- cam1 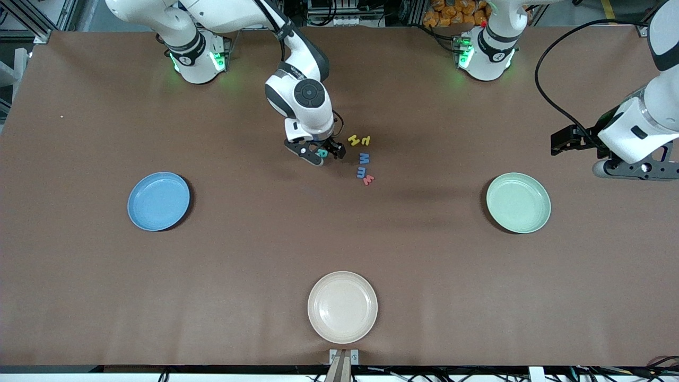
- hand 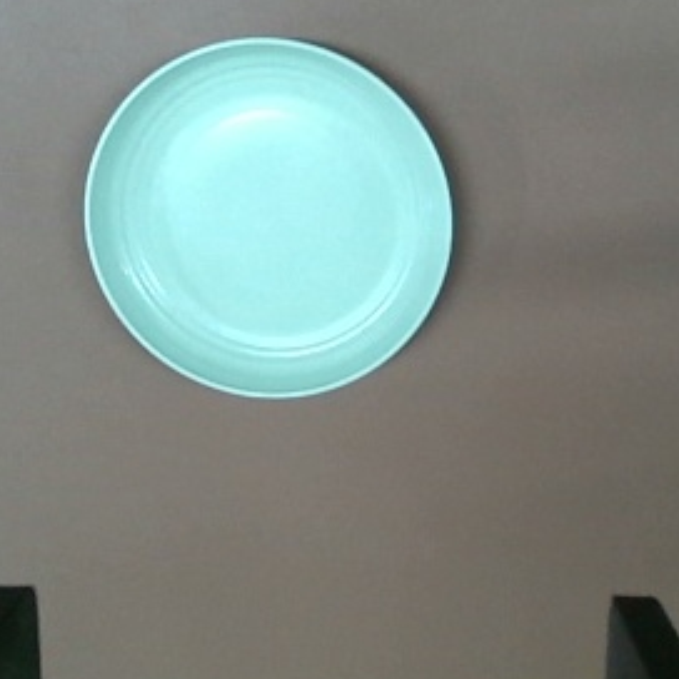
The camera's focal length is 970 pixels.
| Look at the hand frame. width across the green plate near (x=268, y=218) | 20 centimetres |
